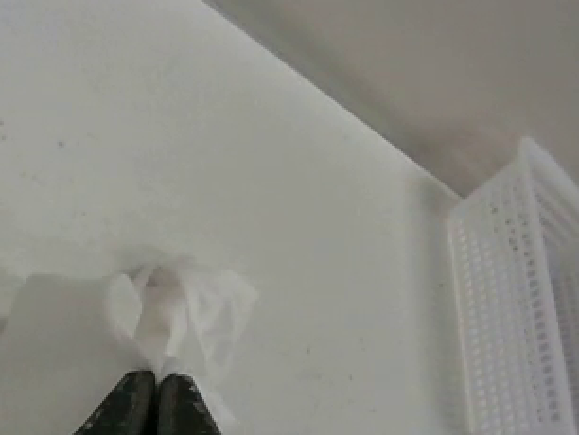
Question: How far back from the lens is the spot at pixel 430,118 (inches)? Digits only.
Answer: 31.5

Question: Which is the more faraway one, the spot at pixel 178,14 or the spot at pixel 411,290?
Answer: spot at pixel 411,290

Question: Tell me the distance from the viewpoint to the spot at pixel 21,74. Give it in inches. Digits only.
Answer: 16.7

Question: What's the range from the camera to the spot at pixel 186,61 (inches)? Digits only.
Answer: 22.0

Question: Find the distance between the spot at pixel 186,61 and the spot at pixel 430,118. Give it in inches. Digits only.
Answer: 12.8

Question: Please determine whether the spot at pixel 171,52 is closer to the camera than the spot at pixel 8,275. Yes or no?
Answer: No

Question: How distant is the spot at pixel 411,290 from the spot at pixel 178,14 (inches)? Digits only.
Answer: 12.7

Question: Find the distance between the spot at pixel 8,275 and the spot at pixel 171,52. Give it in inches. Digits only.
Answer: 9.6

